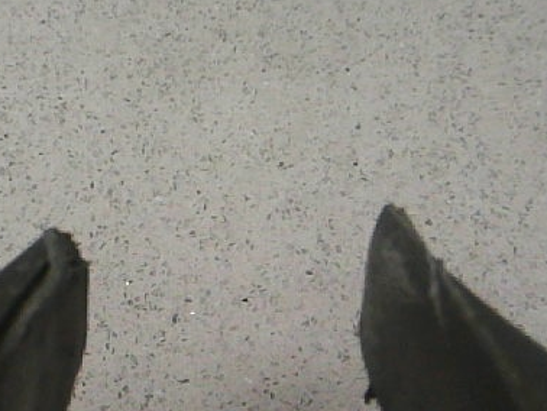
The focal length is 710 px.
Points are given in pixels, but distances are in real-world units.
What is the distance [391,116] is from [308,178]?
0.167 ft

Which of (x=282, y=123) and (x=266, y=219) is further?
(x=282, y=123)

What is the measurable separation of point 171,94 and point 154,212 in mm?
63

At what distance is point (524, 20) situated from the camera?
1.164 feet

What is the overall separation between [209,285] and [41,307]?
203mm

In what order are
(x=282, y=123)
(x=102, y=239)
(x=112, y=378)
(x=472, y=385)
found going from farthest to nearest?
1. (x=282, y=123)
2. (x=102, y=239)
3. (x=112, y=378)
4. (x=472, y=385)

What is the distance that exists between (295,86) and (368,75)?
0.035 metres

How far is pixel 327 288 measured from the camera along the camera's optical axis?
29.5 cm

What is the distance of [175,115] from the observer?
1.099 feet

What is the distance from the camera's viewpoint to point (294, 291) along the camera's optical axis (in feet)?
0.966

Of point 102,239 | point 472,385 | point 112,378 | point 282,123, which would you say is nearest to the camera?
point 472,385

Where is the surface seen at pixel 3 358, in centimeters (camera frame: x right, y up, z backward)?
(-3.1, -1.8, -8.4)

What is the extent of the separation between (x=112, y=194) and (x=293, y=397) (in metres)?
0.116

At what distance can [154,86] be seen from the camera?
34.3cm

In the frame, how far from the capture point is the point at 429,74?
342 mm

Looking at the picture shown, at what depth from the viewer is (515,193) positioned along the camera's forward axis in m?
0.312

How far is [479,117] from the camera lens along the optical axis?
1.081 feet

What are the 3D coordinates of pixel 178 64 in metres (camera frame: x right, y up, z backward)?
(-0.047, 0.070, -0.349)

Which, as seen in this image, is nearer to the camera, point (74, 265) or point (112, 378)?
point (74, 265)

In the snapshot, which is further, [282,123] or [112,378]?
[282,123]

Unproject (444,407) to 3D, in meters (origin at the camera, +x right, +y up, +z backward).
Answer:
(0.021, -0.025, -0.094)

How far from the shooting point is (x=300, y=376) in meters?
0.280

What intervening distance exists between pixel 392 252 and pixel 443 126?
225 mm
